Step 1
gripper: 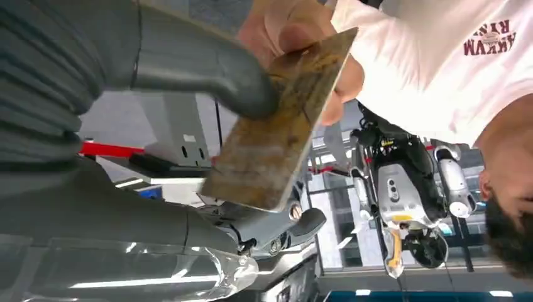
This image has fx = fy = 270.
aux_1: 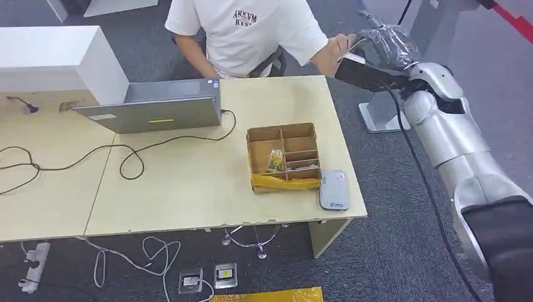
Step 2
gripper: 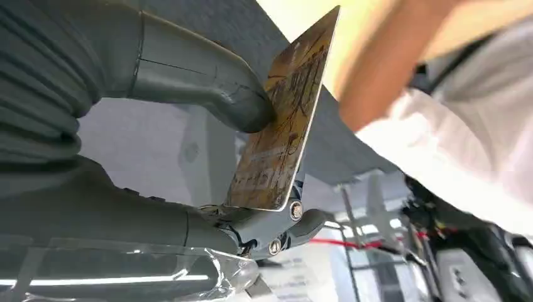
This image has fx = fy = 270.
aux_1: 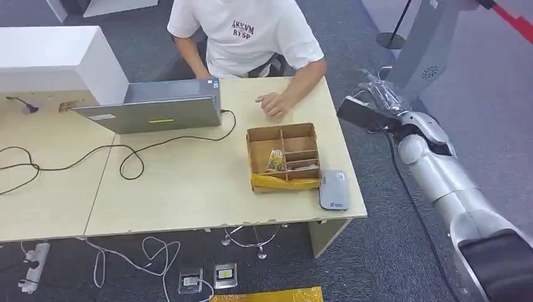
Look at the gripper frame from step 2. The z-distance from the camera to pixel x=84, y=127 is one hundred seventy-five centimetres.
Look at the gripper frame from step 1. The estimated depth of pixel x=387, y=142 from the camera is one hundred seventy-three centimetres.
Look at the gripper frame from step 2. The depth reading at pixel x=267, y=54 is one hundred forty-three centimetres.
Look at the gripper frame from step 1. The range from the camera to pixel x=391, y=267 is one hundred fifty-six centimetres.
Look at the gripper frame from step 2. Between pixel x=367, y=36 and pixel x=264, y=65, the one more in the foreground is pixel x=367, y=36.
